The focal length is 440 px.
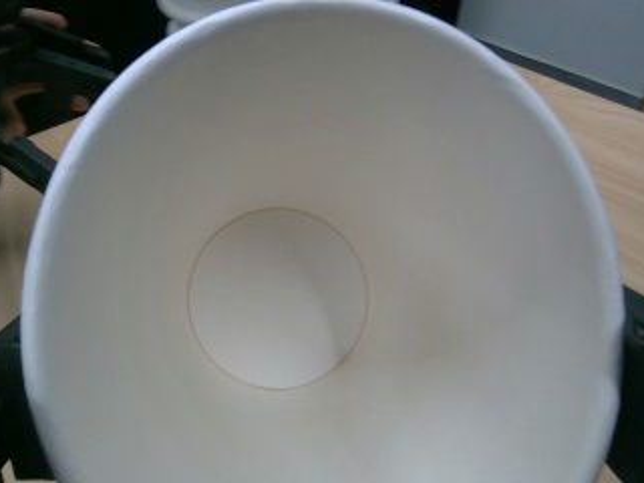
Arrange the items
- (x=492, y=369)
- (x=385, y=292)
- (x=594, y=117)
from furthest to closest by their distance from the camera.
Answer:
(x=594, y=117) > (x=385, y=292) > (x=492, y=369)

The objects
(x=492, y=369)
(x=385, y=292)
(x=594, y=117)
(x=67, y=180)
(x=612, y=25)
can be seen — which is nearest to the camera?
(x=67, y=180)

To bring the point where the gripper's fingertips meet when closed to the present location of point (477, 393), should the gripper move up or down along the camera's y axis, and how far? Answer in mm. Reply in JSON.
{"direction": "down", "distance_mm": 19}

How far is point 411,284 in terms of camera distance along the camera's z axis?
0.10 m

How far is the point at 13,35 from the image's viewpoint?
0.802 feet

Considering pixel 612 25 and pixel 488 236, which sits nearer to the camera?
pixel 488 236

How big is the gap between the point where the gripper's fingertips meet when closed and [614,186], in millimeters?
340

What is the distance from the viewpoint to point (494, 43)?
5.430 ft

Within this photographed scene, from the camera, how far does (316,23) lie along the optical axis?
2.75 inches

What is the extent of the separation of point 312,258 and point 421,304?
28 mm

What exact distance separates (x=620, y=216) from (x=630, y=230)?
0.047 ft

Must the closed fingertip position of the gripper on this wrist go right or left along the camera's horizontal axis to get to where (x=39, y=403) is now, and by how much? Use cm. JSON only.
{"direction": "left", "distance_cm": 3.5}

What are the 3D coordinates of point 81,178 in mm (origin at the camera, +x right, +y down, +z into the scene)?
(-34, -9, 59)

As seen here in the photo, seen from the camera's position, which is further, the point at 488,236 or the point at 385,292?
the point at 385,292

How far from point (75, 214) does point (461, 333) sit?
0.07m

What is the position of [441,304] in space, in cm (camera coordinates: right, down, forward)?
(2.4, 1.3, 9.1)

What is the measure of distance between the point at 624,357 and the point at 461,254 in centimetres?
3.0

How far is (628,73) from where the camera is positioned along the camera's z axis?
136.7 centimetres

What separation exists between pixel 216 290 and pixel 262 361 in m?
0.02

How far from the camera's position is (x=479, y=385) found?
81 mm

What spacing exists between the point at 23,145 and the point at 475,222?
23.8 centimetres

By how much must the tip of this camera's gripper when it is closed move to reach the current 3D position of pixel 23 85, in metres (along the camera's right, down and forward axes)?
(-0.184, -0.105, 0.140)

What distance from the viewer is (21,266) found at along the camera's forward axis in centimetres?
34.2

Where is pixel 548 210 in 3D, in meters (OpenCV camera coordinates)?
(0.037, -0.005, 0.075)

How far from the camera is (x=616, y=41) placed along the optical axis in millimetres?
1349

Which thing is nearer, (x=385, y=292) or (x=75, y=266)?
(x=75, y=266)

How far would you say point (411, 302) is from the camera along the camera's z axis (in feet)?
0.32
